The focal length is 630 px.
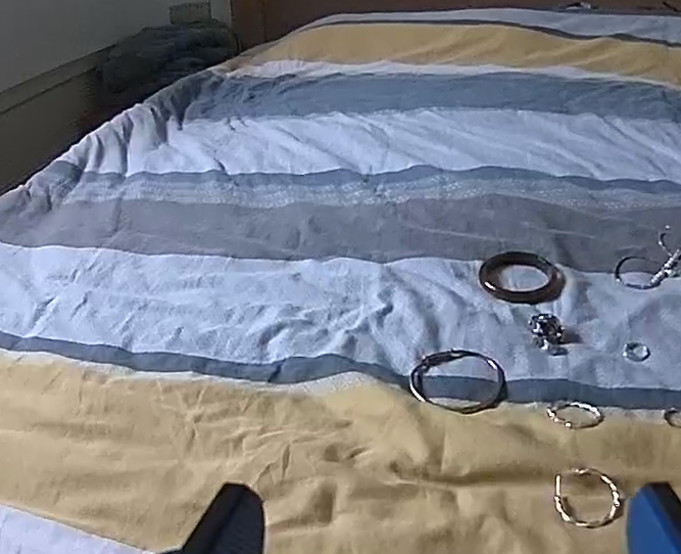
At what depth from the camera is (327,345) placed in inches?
20.12

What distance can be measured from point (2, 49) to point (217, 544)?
1.89 meters

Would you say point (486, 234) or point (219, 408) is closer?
point (219, 408)

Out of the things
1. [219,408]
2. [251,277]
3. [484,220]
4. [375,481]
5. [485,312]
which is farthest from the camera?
[484,220]

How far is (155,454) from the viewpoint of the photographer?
0.42 metres

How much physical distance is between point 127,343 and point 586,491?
402 millimetres

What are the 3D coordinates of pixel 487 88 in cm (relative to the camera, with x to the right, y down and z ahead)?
(29.8, -40.0, 125.4)

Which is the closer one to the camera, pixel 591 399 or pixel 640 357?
pixel 591 399

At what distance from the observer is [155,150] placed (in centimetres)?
107.6

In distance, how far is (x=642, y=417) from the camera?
0.40 meters

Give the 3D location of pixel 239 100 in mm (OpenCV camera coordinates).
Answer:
(-235, -394, 1366)

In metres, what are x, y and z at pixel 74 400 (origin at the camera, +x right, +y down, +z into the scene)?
(-0.222, 0.095, 0.476)

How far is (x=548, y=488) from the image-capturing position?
0.35 metres

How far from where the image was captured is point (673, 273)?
556mm

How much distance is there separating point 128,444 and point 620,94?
3.769 feet

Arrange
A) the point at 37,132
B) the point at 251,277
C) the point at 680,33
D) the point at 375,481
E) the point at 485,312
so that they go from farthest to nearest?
the point at 37,132 → the point at 680,33 → the point at 251,277 → the point at 485,312 → the point at 375,481

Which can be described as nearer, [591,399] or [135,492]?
[135,492]

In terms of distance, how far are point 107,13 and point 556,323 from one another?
2.06 metres

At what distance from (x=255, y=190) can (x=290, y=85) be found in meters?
0.68

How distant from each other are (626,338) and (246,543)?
17.87 inches

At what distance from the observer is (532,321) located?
0.51 m

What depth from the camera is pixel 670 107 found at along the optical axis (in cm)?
109.3

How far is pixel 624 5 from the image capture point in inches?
65.88
